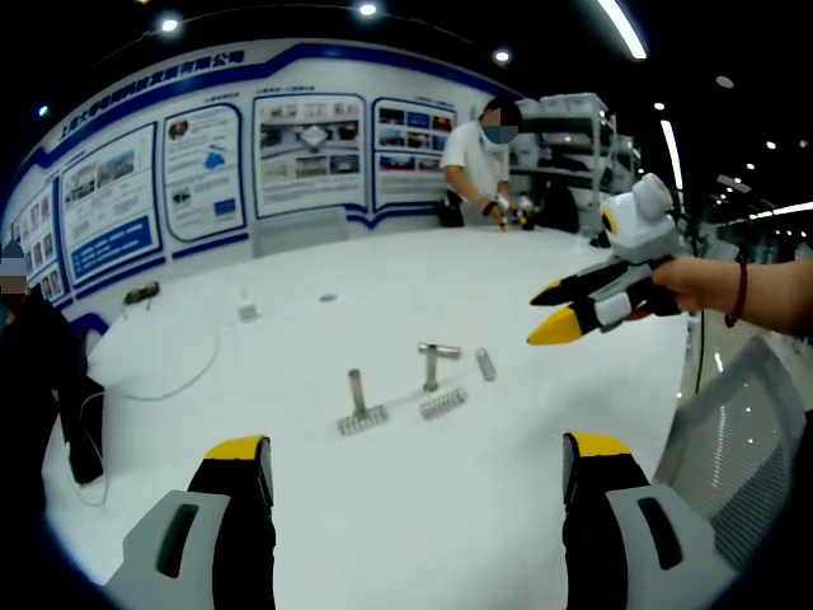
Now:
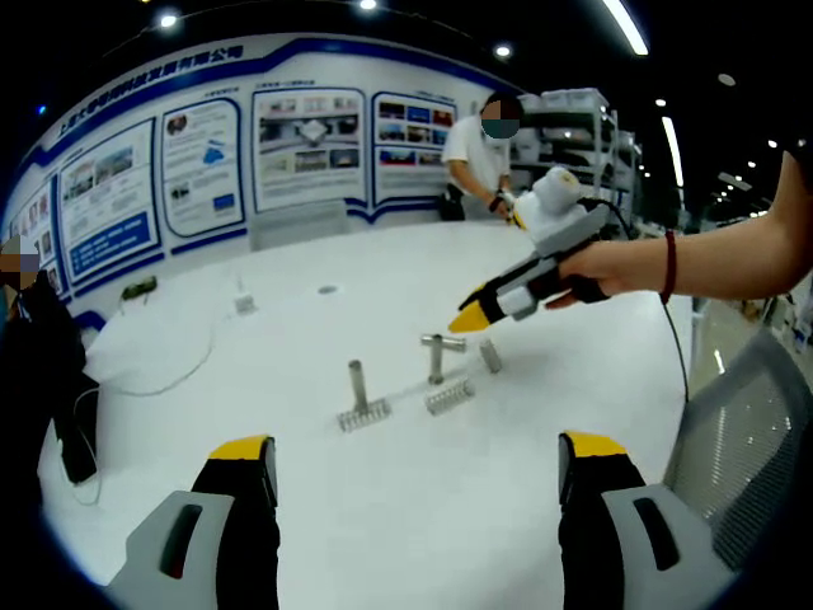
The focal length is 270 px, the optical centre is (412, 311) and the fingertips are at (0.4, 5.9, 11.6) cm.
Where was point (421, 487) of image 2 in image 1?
[416, 488]
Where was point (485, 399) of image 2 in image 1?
[479, 405]
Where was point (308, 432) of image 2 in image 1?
[307, 436]
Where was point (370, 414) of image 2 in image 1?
[368, 419]
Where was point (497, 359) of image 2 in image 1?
[491, 366]
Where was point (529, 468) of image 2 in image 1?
[524, 472]
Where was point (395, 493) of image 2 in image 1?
[392, 494]
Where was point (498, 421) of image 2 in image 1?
[492, 426]
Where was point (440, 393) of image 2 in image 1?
[434, 399]
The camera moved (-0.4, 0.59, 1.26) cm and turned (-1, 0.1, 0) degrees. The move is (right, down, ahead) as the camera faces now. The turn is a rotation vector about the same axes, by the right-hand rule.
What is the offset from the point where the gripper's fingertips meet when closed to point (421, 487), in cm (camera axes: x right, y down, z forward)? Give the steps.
Match in image 1: (416, 488)
Lens distortion: too large to triangulate
Estimated depth ~ 17.8 cm
Right of the camera ~ 0.7 cm
Down from the camera ~ 13.6 cm
From the fingertips = (right, down, depth) - fingertips = (0.7, 13.6, 17.8) - (0.4, 5.9, 11.6) = (0.3, 7.7, 6.2) cm
If I closed now, would that point be between the fingertips? no
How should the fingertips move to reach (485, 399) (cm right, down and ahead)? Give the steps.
Match in image 1: (479, 405)
Lens distortion: small
Corrected for the turn = (479, 405) rotated by (1, -0.1, 0) degrees = (478, 400)
Parallax in x = 478 - 485 = -7 px, too small to triangulate
Estimated depth ~ 26.4 cm
Right of the camera ~ 7.6 cm
Down from the camera ~ 9.2 cm
From the fingertips = (right, down, depth) - fingertips = (7.6, 9.2, 26.4) - (0.4, 5.9, 11.6) = (7.2, 3.3, 14.8) cm
If I closed now, would that point be between the fingertips? no
